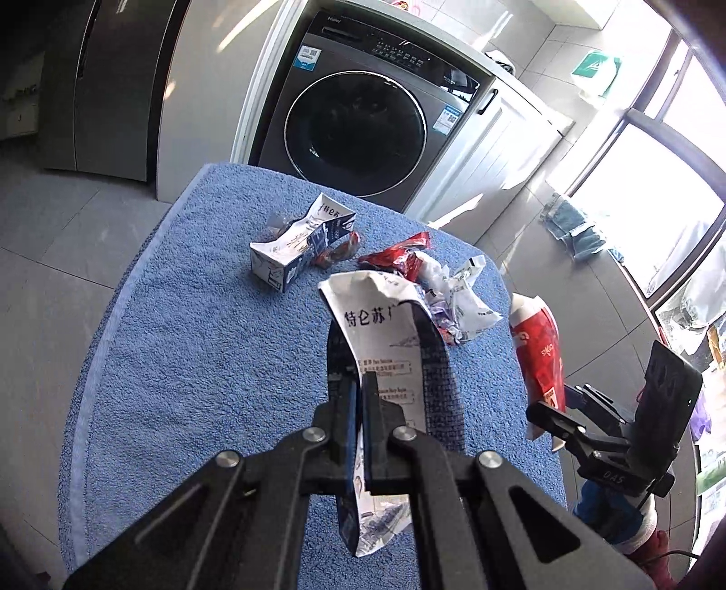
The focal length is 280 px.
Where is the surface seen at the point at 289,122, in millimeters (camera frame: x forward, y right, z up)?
(768, -231, 616)

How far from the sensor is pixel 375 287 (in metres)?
0.124

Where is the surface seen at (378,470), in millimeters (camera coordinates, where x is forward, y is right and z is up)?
(68, 6, -46)

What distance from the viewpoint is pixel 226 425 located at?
186 mm

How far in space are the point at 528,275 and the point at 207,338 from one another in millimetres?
1064

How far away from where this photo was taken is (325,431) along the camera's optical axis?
82 millimetres

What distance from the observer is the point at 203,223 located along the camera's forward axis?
29.7 centimetres

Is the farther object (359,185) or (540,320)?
(359,185)

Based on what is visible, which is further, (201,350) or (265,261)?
(265,261)

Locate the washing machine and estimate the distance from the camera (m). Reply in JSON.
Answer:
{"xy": [363, 123], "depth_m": 0.781}

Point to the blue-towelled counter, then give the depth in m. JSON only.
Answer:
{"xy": [191, 345], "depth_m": 0.211}

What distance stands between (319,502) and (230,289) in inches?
8.46

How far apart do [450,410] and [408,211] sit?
43.95 inches

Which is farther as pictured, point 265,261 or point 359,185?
point 359,185

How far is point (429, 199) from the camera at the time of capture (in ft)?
3.520

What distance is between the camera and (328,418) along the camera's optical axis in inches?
3.54

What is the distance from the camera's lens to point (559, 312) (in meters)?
0.759

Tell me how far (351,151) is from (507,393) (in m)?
0.877

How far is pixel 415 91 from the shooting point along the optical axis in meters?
0.690
